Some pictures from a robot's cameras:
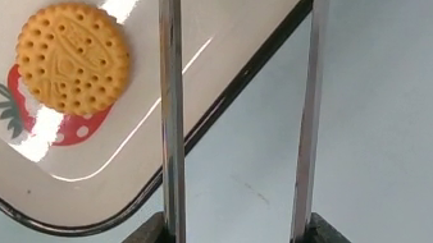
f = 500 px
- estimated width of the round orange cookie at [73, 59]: 4.8 centimeters
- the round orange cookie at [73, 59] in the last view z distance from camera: 21.4 centimeters
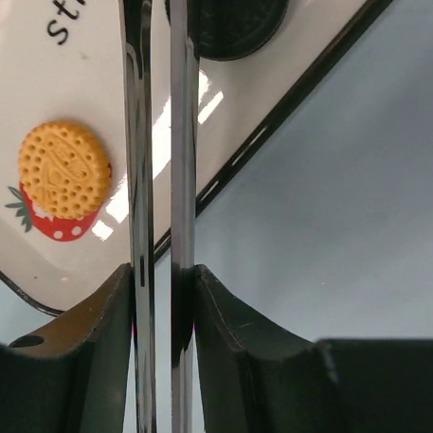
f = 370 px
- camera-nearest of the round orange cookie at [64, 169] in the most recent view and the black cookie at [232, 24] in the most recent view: the black cookie
